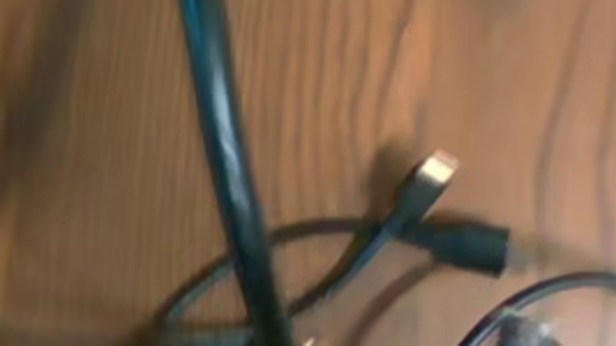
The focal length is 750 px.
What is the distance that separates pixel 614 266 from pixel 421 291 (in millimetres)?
83

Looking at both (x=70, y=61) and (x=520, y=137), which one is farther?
(x=70, y=61)

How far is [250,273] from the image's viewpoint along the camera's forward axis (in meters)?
0.32

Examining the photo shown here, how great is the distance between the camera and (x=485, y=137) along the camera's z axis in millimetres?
333

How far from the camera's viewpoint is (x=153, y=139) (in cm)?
34.4

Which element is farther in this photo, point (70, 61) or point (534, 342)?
point (70, 61)

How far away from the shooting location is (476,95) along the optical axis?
0.34 meters

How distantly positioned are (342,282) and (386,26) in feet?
0.39

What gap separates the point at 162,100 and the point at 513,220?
16.7 centimetres

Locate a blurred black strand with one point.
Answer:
(220, 141)

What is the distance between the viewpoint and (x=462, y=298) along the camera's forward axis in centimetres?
32.1

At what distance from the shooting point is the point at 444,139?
13.17 inches

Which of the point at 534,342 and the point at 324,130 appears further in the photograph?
the point at 324,130

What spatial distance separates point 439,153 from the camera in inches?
13.10

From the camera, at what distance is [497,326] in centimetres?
31.8

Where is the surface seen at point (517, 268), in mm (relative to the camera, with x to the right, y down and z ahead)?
(90, 41, 322)

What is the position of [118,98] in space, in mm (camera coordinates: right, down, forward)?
(-88, -35, 349)

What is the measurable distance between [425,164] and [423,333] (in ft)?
0.24
